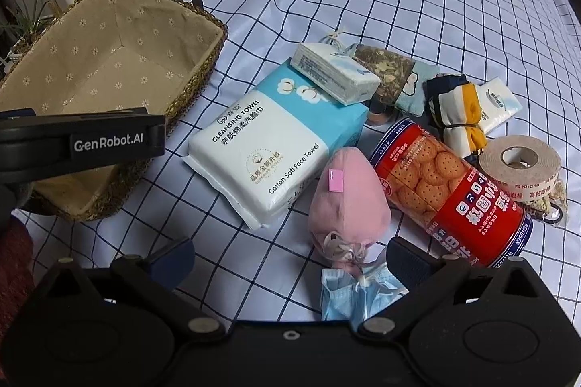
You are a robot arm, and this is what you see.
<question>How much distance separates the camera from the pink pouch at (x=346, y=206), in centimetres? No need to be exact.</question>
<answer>21 cm</answer>
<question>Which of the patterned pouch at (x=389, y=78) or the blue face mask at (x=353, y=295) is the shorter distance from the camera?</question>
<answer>the blue face mask</answer>
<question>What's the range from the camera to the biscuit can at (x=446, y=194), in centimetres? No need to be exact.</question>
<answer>21 cm</answer>
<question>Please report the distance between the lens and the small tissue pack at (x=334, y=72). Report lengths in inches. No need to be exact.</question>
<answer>10 in</answer>
